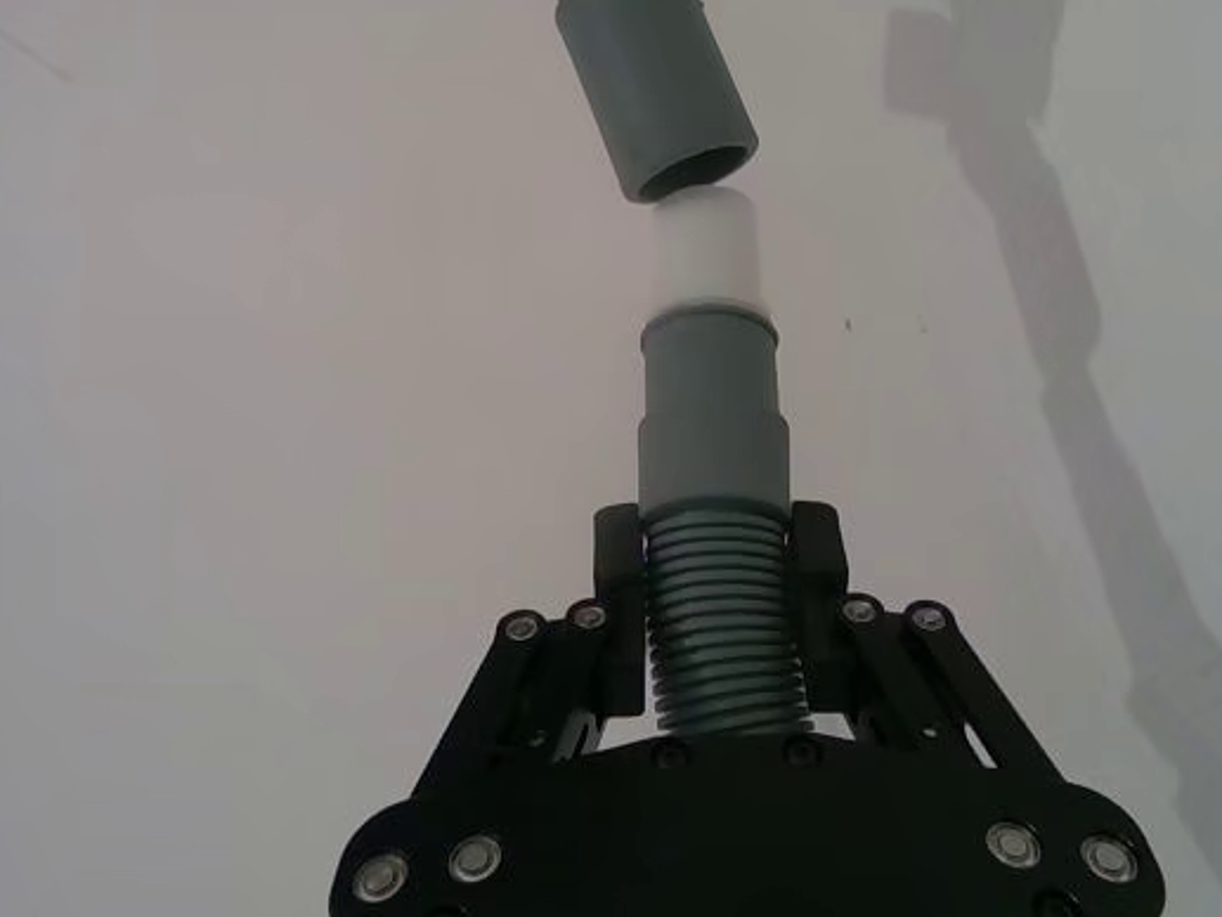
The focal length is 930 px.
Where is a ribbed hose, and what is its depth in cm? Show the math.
Position in the image: (719, 622)
Edge pixels: (650, 626), (787, 617)
Size in pixels = sqrt((787 - 650)^2 + (626 - 617)^2) = 137 px
Actual size ≈ 2.1 cm
Depth = focal length * actual size / size in pixels = 930 * 2.1 / 137 = 14.3 cm
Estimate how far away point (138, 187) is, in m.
0.372
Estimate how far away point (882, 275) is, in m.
0.249
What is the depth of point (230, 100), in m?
0.357
